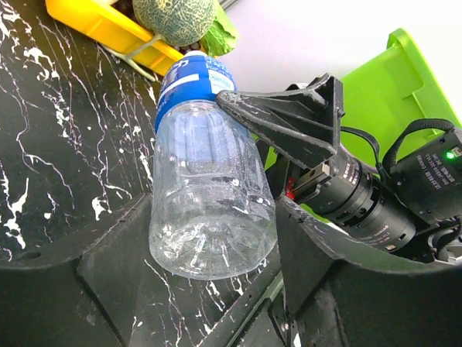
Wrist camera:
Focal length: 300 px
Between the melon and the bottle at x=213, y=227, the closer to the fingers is the bottle.
